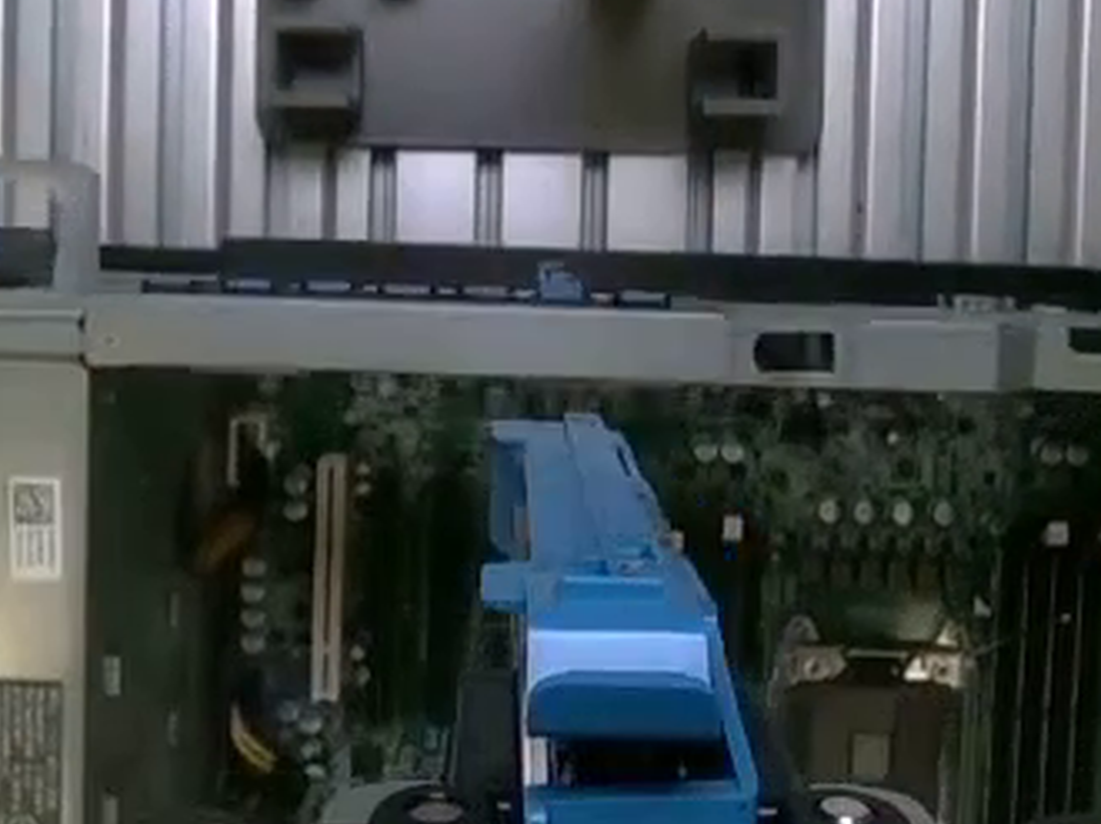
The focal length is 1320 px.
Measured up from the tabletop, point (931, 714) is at 2.2 cm.
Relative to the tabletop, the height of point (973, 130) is 0.0 cm.
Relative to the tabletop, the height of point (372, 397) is 1.8 cm.
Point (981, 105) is 0.0 cm above the tabletop.
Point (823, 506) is 2.6 cm above the tabletop.
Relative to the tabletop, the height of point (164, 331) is 17.1 cm.
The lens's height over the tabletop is 48.9 cm.
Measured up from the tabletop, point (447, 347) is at 17.1 cm.
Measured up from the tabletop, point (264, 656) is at 2.4 cm.
